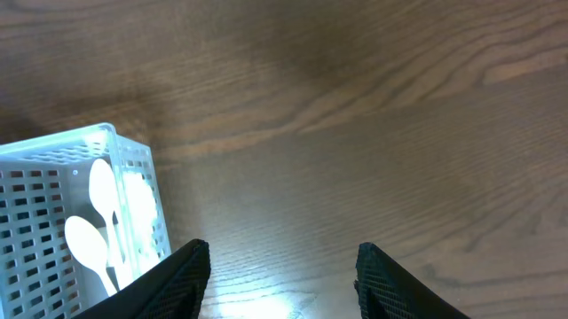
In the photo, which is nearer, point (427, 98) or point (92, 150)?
point (92, 150)

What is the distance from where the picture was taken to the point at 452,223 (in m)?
0.325

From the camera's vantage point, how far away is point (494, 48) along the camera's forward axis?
335 millimetres

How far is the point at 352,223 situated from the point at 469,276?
145mm

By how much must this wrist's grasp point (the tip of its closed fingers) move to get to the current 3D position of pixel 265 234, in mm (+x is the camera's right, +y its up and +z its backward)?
(-17, -51, -231)

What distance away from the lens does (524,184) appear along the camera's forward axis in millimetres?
326

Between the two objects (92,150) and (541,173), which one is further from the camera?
(541,173)

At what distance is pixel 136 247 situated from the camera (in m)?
0.241

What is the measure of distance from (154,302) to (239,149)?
271 millimetres

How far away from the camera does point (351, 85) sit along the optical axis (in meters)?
0.334

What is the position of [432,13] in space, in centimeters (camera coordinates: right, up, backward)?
(17.9, 17.2, -33.8)

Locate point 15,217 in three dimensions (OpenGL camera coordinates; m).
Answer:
(-0.245, -0.055, -0.263)

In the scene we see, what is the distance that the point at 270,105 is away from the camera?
33.4 centimetres

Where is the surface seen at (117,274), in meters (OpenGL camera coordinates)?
(-0.182, -0.129, -0.317)

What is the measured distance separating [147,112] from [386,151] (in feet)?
0.919

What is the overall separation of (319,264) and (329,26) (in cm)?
27.7

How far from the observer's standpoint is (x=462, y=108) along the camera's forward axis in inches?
13.06

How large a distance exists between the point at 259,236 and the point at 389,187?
0.157 meters

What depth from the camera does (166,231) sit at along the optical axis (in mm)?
326

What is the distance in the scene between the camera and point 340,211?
0.327 metres

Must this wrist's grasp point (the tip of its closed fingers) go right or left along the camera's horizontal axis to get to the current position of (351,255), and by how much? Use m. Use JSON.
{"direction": "right", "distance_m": 0.080}

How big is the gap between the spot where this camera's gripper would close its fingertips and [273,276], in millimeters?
249

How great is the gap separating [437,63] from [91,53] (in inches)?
16.07

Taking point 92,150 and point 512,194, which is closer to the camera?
point 92,150

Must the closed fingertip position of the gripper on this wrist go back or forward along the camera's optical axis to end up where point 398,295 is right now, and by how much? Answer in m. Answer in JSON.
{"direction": "back", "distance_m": 0.031}
